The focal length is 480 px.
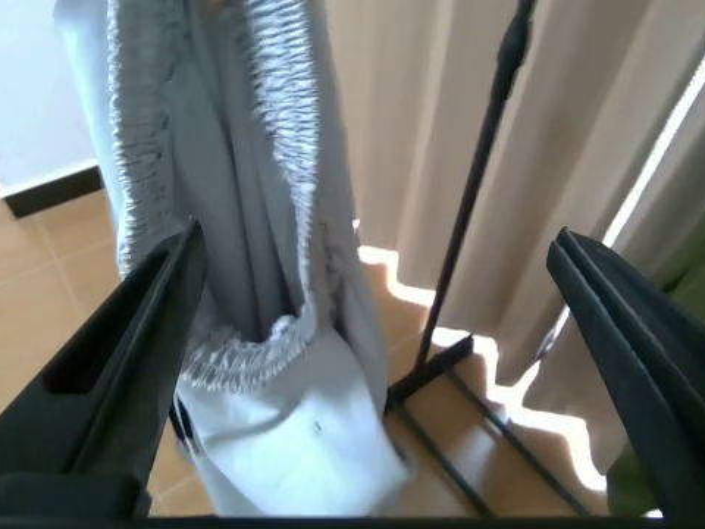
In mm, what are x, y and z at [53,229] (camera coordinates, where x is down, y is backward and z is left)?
(-122, -1646, 1055)

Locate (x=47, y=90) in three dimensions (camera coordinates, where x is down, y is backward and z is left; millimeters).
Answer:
(-594, -1585, 1039)

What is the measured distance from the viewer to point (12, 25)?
140.0cm

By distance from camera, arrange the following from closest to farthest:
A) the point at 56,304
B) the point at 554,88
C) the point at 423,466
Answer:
the point at 554,88 < the point at 423,466 < the point at 56,304

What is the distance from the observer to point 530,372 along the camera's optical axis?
1.05 meters

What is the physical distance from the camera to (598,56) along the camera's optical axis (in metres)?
0.57

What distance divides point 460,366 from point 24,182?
5.522 ft

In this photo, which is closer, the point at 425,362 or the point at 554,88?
the point at 554,88

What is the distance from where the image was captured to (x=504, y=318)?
102.1 cm

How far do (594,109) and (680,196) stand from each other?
0.506ft

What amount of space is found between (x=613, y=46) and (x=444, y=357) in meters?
0.75

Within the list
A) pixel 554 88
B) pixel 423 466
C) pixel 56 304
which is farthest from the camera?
pixel 56 304

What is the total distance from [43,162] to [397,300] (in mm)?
1434

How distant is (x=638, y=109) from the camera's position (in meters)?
0.59

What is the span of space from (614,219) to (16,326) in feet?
5.07

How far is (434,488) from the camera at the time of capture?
0.95 metres

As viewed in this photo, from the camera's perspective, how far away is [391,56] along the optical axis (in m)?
0.87

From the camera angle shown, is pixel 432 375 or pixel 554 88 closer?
pixel 554 88

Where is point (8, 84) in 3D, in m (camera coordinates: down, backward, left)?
(-0.580, -1.493, 1.110)

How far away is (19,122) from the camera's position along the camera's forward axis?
158.6cm

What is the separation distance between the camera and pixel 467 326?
1143mm

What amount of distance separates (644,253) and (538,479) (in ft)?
1.76

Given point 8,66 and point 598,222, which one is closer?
point 598,222
